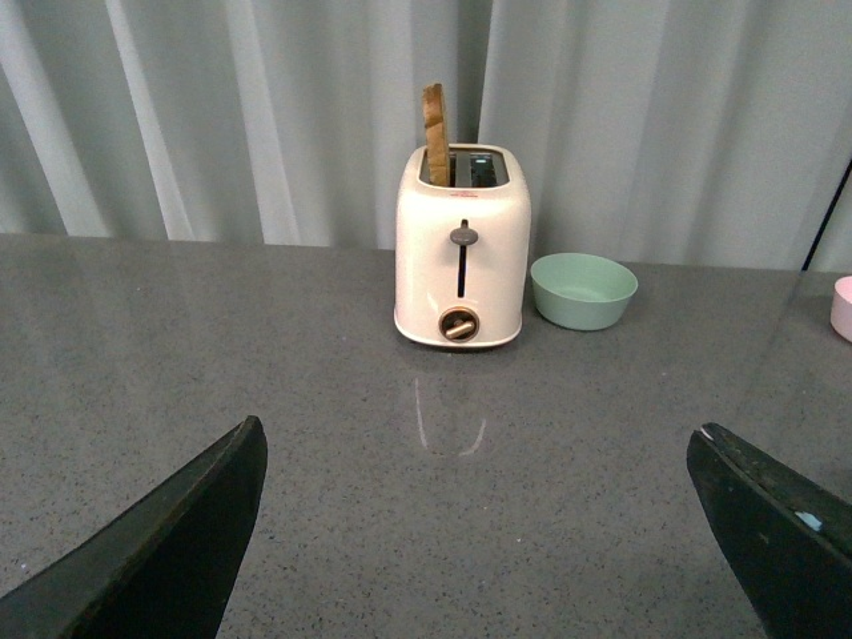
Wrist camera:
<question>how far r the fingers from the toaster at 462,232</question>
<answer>15 in in a straight line.</answer>
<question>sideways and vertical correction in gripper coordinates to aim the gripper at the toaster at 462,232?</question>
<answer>Go 1 in right and 4 in down.</answer>
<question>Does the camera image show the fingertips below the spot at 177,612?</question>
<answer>No.</answer>
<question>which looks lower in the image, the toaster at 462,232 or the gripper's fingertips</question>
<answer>In the image, the gripper's fingertips appear lower than the toaster at 462,232.</answer>
